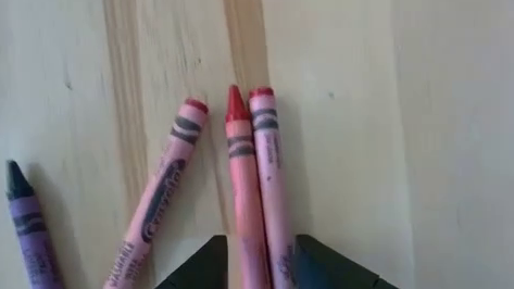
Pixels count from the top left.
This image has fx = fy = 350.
[request] The purple crayon at x=24, y=204 stays where it is. Does the pink crayon at x=163, y=181 need to be moved left or right to reach it?
[reply] left
[request] To place the purple crayon at x=24, y=204 at the red-pink crayon at x=238, y=125, which direction across the image would it travel, left or right?
[reply] right
[request] So the gripper's too far from the pink crayon at x=163, y=181 — which way should it move in the image, up or down?
[reply] up
